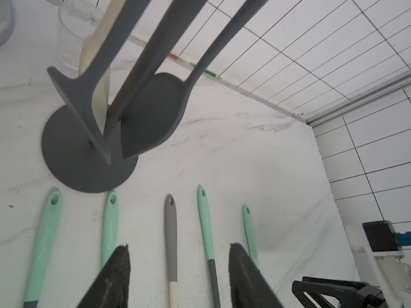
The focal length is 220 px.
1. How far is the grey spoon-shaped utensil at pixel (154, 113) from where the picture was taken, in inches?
9.2 in.
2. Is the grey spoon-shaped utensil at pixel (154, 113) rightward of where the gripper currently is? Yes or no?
No.
